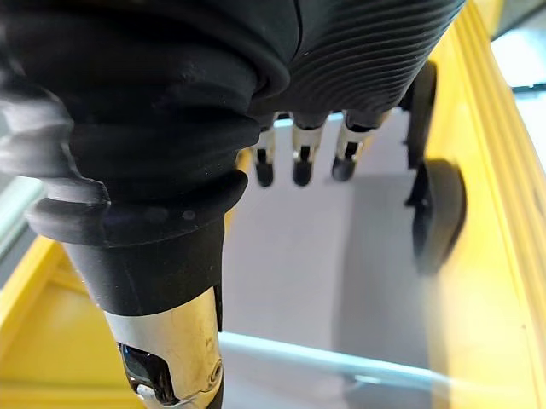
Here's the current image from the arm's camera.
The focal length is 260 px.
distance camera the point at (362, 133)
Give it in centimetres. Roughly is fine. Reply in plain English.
In this image, the depth of the point at (362, 133) is roughly 15 centimetres.

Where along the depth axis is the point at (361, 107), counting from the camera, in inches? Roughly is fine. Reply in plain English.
From where the picture was taken, the point at (361, 107) is about 4 inches away.

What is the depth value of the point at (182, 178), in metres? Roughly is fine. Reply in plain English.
Measured from the camera, the point at (182, 178) is 0.06 metres away.

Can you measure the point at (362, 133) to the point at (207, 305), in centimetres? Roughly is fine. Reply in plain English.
From the point at (362, 133) to the point at (207, 305) it is 12 centimetres.

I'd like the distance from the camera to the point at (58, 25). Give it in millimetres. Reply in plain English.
The z-distance from the camera to the point at (58, 25) is 38 millimetres.

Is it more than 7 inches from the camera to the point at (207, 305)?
No.

